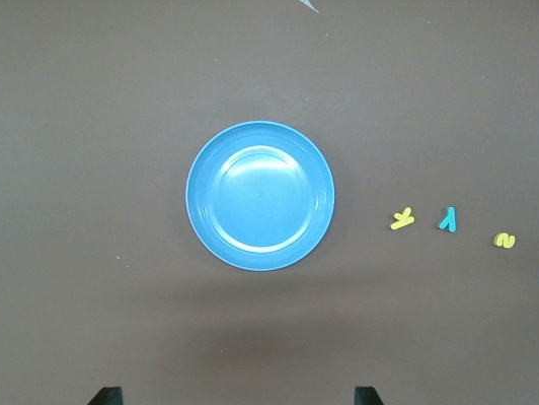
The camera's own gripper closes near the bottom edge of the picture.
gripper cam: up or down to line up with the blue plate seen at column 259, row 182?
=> up
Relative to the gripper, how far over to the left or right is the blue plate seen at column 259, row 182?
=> right: 0.3 cm
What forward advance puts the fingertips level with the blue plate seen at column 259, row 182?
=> 38.4 cm
